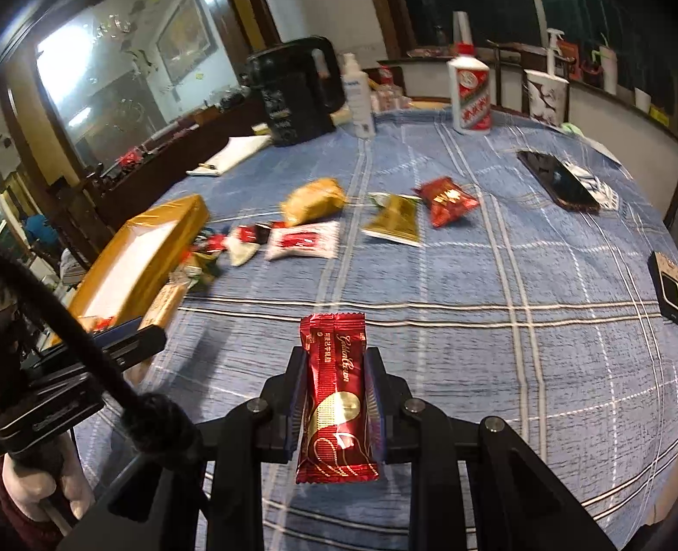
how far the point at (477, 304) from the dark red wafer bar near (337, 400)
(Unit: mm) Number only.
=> 136
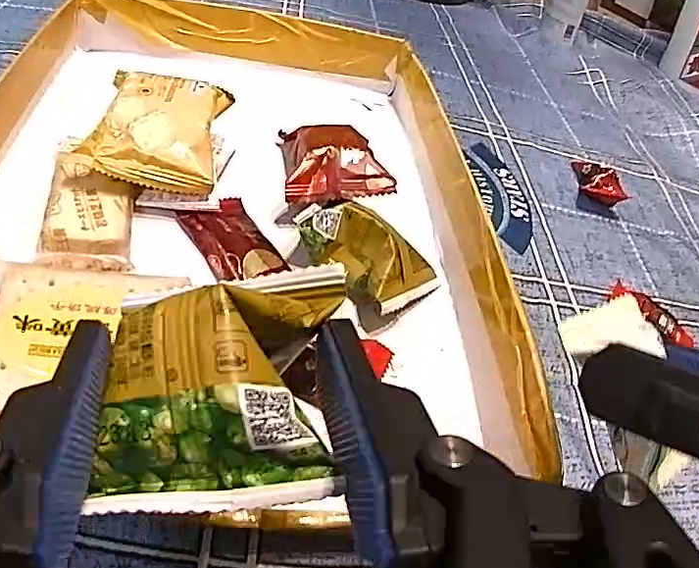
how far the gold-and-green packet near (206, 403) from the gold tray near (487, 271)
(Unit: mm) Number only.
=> 176
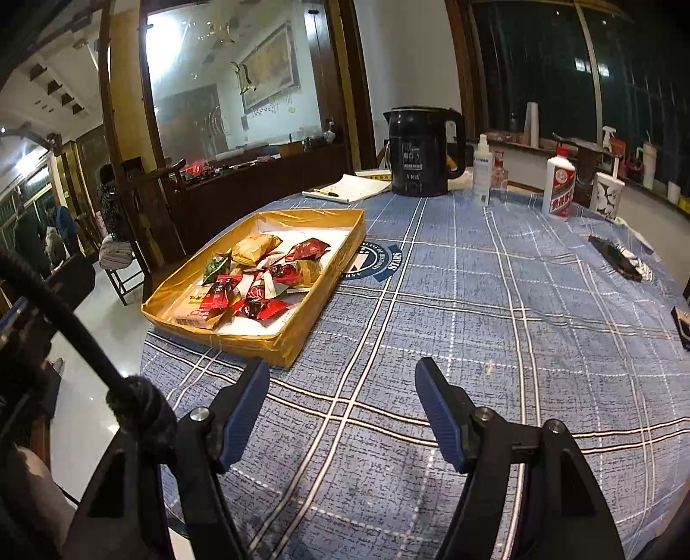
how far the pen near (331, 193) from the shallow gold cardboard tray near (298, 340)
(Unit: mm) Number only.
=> 535
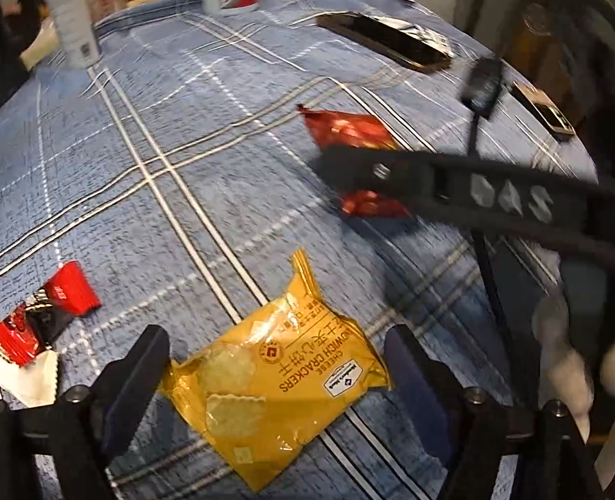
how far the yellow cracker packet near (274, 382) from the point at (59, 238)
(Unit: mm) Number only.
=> 148
